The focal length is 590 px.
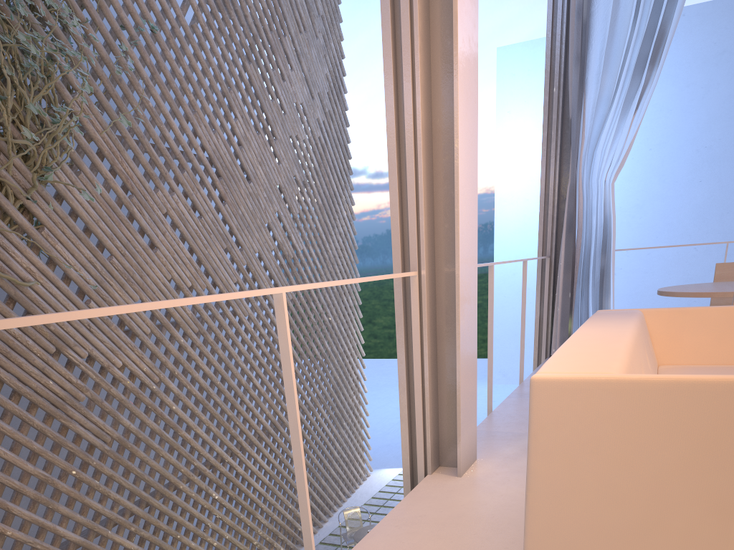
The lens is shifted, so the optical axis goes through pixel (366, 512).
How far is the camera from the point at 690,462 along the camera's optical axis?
2.56 feet

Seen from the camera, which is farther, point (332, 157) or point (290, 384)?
point (332, 157)

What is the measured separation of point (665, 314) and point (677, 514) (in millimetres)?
973

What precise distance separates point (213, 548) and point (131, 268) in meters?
2.38

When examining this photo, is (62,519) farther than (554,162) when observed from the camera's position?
No

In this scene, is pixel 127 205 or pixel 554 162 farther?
pixel 554 162

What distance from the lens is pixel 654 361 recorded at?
148 centimetres

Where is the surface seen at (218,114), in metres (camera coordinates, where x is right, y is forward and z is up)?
(-0.77, 3.06, 2.06)

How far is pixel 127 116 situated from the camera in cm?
245

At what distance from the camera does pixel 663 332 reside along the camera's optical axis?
157cm

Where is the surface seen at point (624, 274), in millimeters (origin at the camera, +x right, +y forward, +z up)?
(3557, 8140, 3278)

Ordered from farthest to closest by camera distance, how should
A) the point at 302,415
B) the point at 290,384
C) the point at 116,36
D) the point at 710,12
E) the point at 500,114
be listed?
the point at 500,114, the point at 710,12, the point at 302,415, the point at 116,36, the point at 290,384

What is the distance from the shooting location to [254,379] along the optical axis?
3558mm

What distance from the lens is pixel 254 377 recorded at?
3.55 metres

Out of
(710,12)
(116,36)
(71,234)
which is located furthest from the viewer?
(710,12)

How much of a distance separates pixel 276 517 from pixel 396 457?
2.56 metres

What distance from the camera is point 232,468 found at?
11.3 feet

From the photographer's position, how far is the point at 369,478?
18.7 feet

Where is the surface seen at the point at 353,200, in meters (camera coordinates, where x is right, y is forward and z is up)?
(-0.12, 4.90, 2.59)

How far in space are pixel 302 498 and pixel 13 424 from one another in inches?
128

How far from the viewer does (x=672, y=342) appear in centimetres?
157

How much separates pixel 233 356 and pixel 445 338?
218 centimetres

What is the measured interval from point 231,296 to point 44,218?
183 cm
